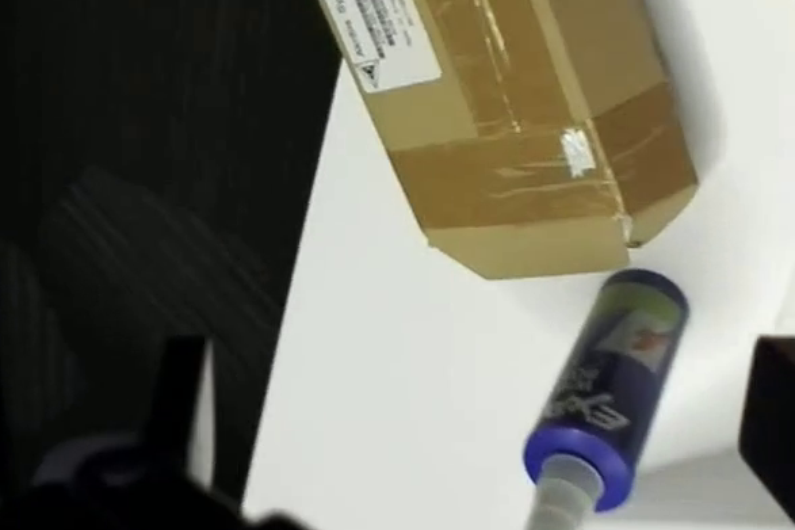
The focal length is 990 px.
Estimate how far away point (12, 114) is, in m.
1.917
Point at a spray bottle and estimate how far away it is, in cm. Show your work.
Location: (612, 385)
Edges: (544, 405), (646, 438)
Span in the image = sqrt((646 - 544)^2 + (438 - 405)^2) = 107 px
True span ≈ 4.8 cm
Distance = focal length * true span / span in the image = 990 * 4.8 / 107 = 44.4 cm
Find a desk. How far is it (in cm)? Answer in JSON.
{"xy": [362, 420], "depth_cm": 73.6}
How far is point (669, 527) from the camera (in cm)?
57.8
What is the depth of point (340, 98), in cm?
59.1
